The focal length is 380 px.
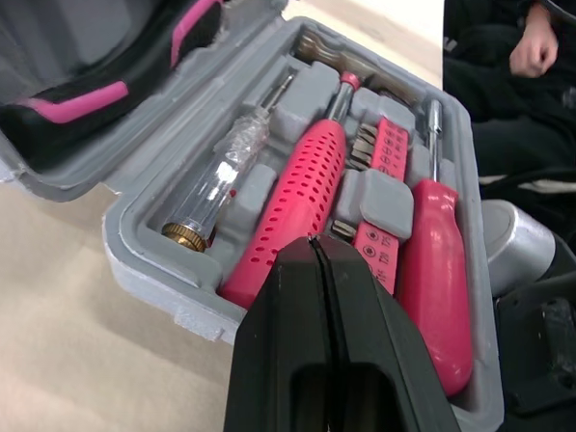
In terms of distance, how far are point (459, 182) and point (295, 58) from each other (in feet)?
0.337

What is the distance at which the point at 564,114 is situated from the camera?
0.882 m

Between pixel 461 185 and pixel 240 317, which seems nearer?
pixel 240 317

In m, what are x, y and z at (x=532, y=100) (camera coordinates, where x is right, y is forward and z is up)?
(0.594, 0.916, 0.281)

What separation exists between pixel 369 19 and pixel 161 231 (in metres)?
0.302

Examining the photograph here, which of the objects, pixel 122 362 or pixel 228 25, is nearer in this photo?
pixel 122 362

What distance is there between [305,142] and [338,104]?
0.041 metres

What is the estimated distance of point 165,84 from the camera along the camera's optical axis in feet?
0.449

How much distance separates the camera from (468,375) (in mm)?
104

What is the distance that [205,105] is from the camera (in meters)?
0.141

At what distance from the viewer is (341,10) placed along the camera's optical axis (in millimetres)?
316

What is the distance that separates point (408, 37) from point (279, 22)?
0.184m

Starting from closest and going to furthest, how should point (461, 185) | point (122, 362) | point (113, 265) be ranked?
point (113, 265) < point (122, 362) < point (461, 185)

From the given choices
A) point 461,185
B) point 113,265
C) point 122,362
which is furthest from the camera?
point 461,185

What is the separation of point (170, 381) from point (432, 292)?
0.277 ft

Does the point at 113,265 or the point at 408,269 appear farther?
the point at 408,269

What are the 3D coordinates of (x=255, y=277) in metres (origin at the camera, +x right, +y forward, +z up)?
(-0.009, 0.103, -0.017)

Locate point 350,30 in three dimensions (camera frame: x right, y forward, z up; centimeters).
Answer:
(5.0, 30.4, 15.0)

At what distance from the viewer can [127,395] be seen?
107 mm

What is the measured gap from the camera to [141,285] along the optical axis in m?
0.092

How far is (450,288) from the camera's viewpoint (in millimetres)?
117

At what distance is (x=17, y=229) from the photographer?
120 millimetres
